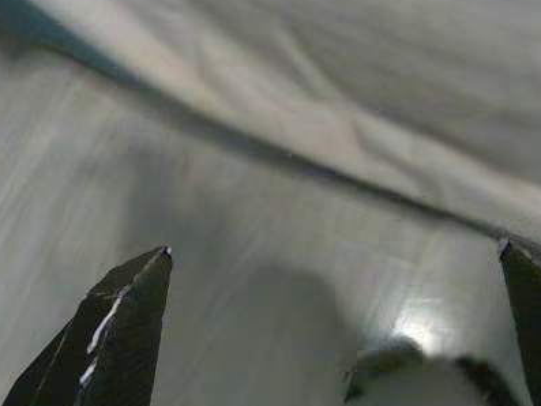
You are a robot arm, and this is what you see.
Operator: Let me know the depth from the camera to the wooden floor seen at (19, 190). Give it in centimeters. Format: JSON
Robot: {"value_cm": 65.0}
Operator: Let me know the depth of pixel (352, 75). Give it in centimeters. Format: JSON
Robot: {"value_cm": 28.0}
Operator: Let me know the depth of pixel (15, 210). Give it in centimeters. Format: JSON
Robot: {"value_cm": 64.6}
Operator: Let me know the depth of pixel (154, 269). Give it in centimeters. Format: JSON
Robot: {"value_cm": 10.3}
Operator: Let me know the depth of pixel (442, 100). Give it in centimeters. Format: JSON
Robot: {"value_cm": 26.3}
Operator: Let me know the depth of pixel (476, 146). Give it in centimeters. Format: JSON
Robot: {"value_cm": 28.8}
